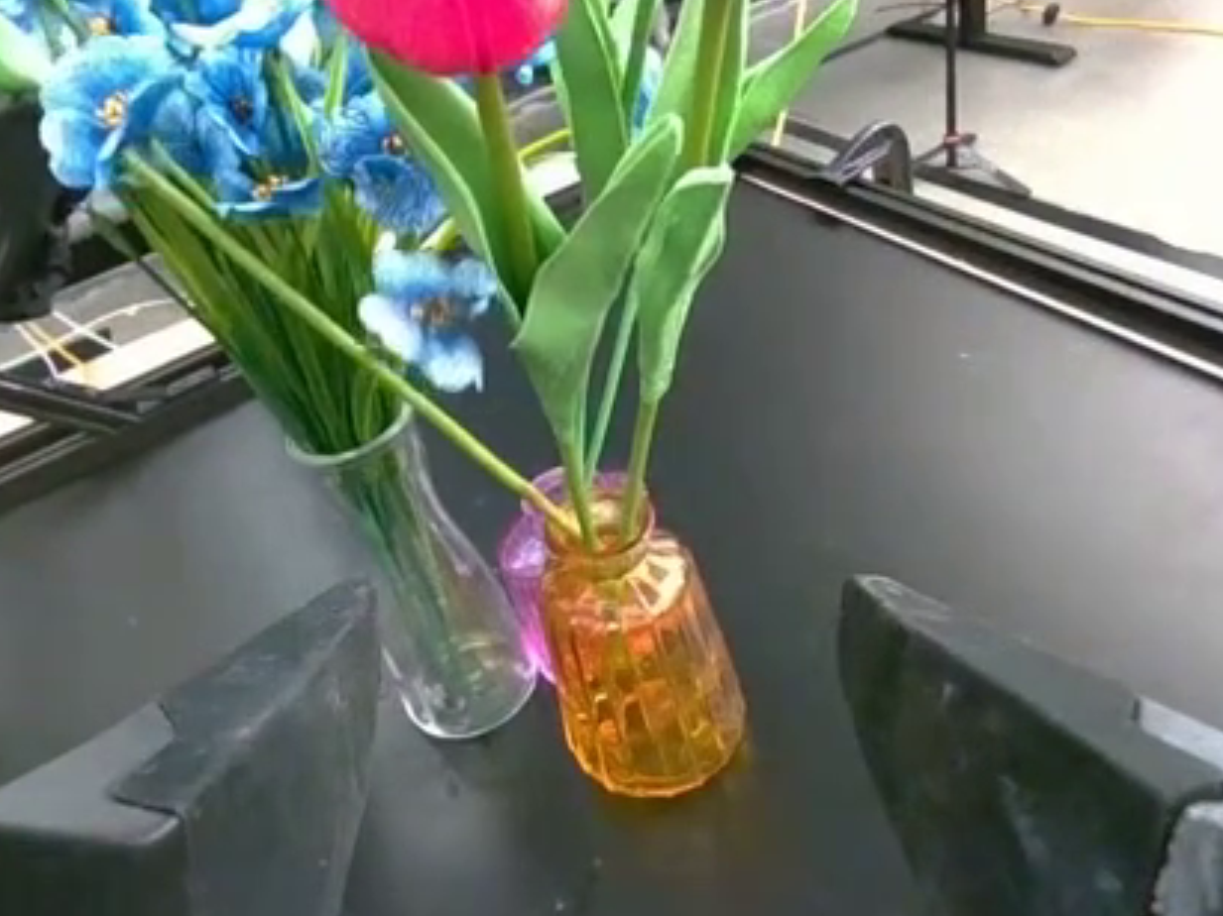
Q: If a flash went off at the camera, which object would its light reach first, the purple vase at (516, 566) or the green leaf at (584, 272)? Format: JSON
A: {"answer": "the green leaf"}
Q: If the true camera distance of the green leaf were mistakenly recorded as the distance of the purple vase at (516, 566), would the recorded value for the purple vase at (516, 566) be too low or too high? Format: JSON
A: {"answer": "too low"}
